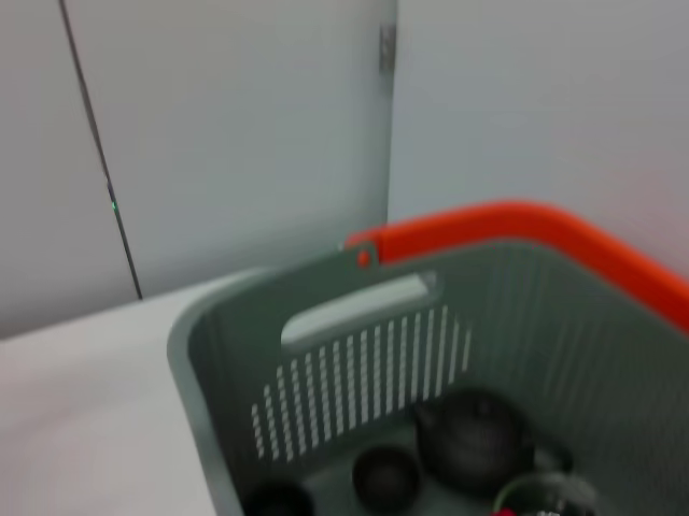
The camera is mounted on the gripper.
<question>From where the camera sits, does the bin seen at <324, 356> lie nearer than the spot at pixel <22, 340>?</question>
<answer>yes</answer>
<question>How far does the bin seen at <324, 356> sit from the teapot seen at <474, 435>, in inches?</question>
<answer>about 4.7 in</answer>
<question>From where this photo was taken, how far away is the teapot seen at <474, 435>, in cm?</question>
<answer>about 44.0 cm</answer>
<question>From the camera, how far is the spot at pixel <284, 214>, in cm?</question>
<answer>about 67.7 cm</answer>
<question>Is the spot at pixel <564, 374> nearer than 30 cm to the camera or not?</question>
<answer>no</answer>
